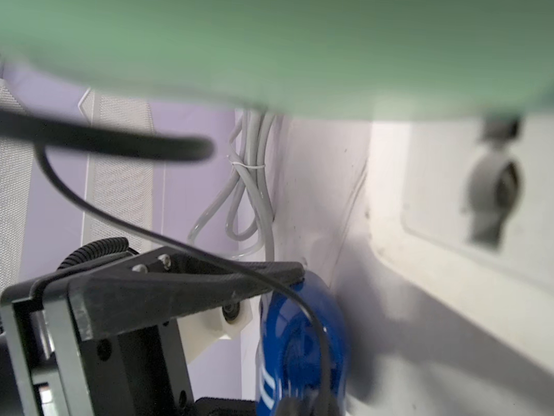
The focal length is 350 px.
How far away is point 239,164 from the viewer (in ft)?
0.903

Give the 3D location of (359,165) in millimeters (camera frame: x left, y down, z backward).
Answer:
(-34, -16, -138)

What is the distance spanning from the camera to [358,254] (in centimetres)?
13.8

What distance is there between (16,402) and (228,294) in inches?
3.49

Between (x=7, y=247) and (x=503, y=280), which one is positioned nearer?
(x=503, y=280)

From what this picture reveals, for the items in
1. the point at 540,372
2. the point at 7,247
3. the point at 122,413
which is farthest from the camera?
the point at 7,247

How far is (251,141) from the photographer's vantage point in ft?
0.891

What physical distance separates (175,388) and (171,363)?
0.037 ft

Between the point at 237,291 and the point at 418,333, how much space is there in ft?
0.231

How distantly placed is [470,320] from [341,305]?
0.080m

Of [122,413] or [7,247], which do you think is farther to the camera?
[7,247]

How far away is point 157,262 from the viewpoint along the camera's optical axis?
15.4 cm

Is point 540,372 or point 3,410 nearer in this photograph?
point 540,372

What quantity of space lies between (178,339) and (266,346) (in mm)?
73

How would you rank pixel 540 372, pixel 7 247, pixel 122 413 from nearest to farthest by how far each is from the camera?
pixel 540 372, pixel 122 413, pixel 7 247

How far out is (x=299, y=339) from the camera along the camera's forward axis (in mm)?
126

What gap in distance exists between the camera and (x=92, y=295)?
0.397 ft

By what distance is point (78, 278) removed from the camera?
125 mm

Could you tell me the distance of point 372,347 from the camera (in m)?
0.126

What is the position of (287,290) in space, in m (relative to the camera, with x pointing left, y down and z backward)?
(-0.004, 0.030, -0.136)

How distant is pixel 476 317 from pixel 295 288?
0.251 ft

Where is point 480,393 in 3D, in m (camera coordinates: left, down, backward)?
(-0.047, 0.040, -0.075)

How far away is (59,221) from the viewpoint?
0.561 meters
